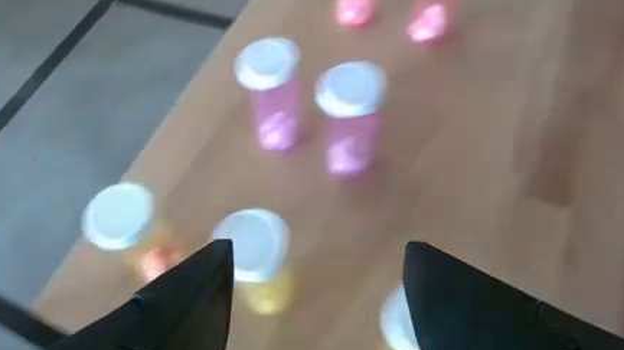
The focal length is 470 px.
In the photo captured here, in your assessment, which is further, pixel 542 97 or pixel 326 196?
pixel 542 97

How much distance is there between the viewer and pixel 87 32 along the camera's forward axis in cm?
179.4

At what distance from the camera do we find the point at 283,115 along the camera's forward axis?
239mm

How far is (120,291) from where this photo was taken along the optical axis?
0.22m

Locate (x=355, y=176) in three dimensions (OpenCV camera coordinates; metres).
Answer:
(0.023, 0.001, 0.251)

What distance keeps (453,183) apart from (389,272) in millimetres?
60

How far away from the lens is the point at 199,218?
243mm

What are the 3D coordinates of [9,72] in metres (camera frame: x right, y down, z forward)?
(-1.149, -0.389, 1.702)

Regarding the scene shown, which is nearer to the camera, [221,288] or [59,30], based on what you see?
[221,288]

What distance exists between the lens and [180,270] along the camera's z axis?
84 millimetres

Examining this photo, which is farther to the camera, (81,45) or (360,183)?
(81,45)

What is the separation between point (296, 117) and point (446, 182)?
0.281 ft

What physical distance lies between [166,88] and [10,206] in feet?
2.04

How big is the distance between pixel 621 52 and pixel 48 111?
165.8cm

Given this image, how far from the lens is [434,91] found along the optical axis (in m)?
0.28

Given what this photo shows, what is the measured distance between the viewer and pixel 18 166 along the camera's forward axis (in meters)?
1.47

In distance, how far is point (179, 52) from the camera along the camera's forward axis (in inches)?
66.74
